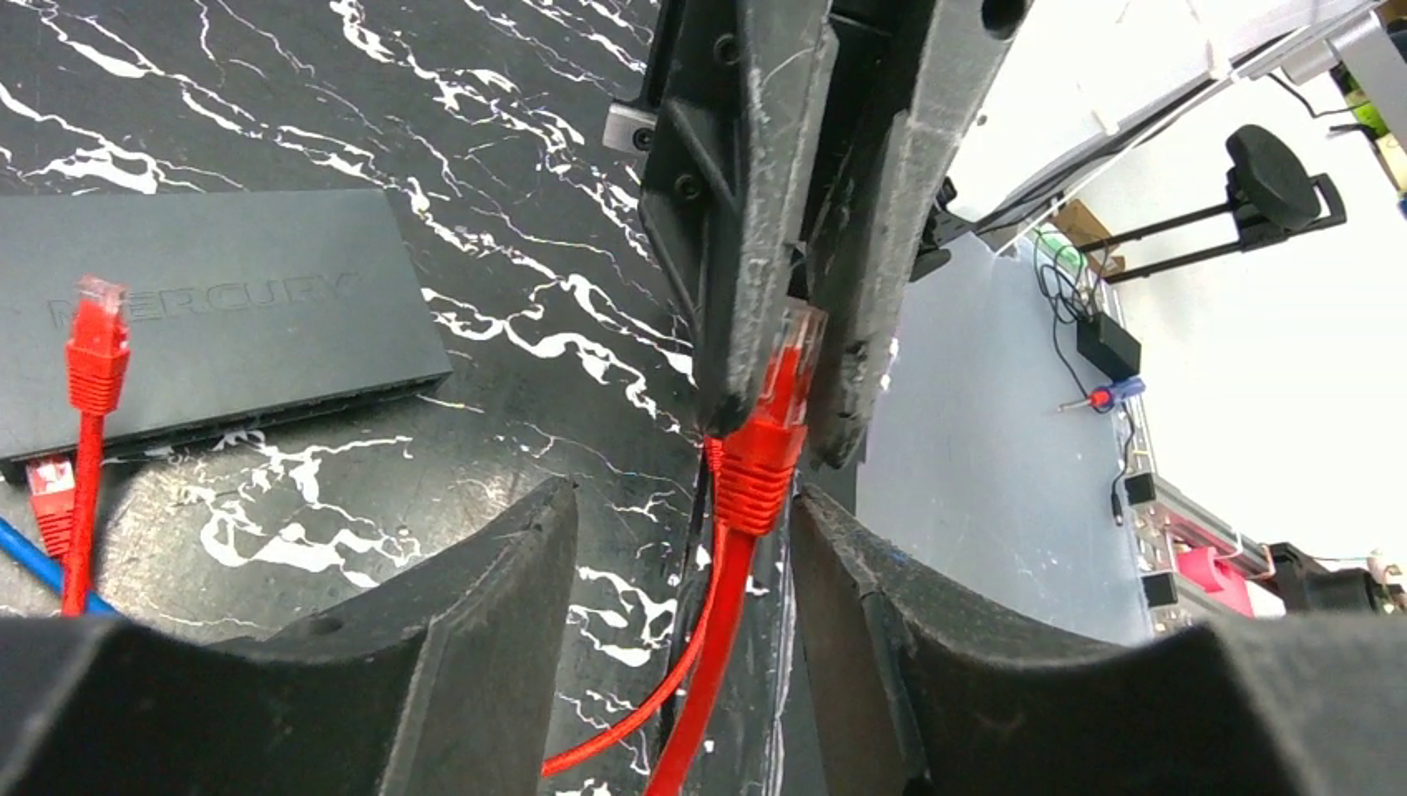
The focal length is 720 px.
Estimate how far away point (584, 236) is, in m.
0.443
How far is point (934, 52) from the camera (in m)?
0.117
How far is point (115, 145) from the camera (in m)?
0.307
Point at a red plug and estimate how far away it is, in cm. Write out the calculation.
Location: (50, 471)
Opposite edges: (48, 458), (61, 557)
Apparent span = sqrt((61 - 48)^2 + (557 - 458)^2) = 100 px
Real span: about 3.4 cm
Distance = focal length * real span / apparent span = 720 * 3.4 / 100 = 24.5 cm
